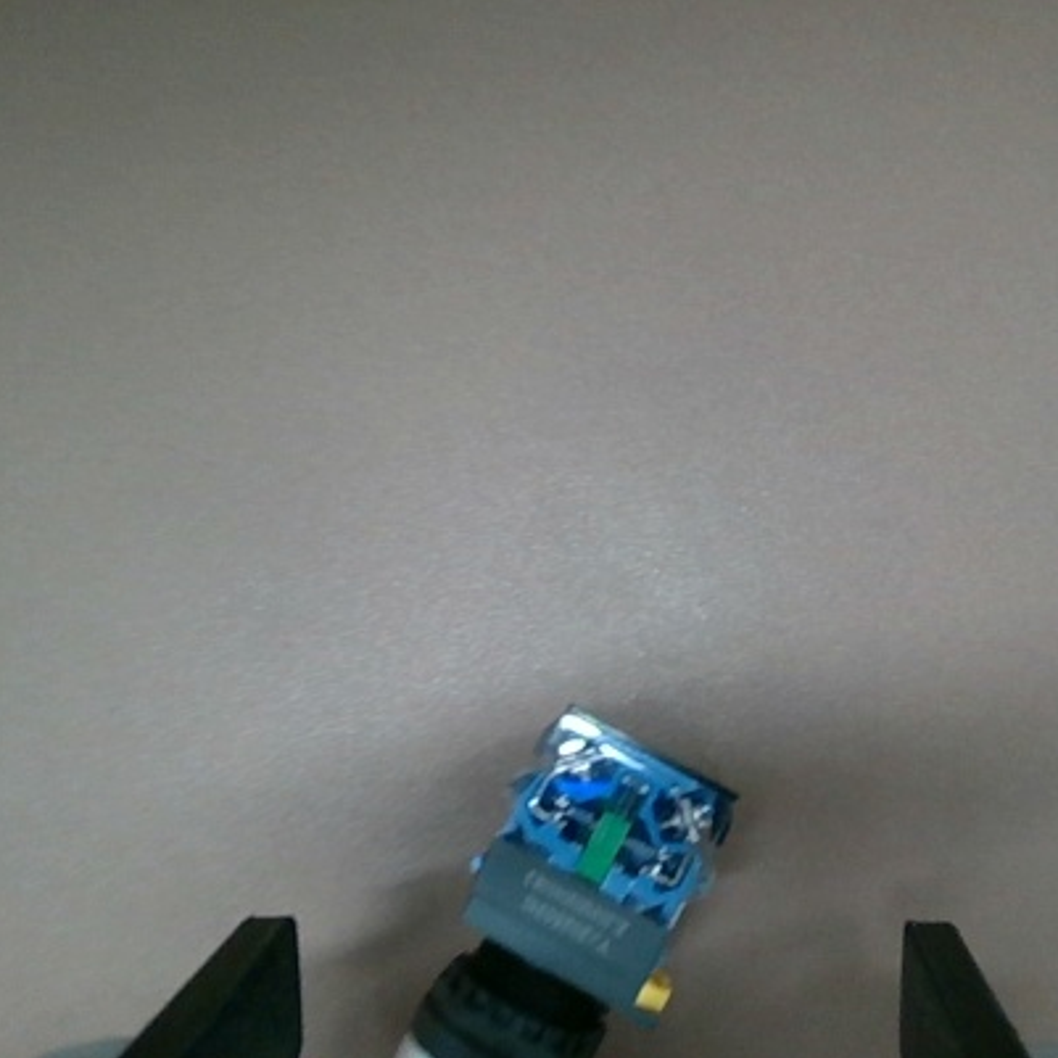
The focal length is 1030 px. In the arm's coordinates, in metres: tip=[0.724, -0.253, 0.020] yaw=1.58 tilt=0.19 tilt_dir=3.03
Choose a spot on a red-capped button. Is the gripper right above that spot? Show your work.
Red-capped button: at (597, 895)
Where the gripper would land: (604, 940)
Error right in the image: about -0.001 m
Error up in the image: about 0.007 m
Image right, in the arm's axes = (cos(yaw), sin(yaw)) = (cos(1.58), sin(1.58)) = (-0.009, 1.000)
Image up, in the arm's axes = (-sin(yaw), cos(yaw)) = (-1.000, -0.009)
Move = error right * image right + error up * image up = -0.001 * (-0.009, 1.000) + 0.007 * (-1.000, -0.009) = (-0.007, -0.001) m
Goal = tip + move = (0.724, -0.253) + (-0.007, -0.001) = (0.717, -0.254) m
Distance to move = sqrt((-0.007)^2 + (-0.001)^2) = 0.007 m
Lined up (within 0.02 m)? 0.007 < 0.02, so yes
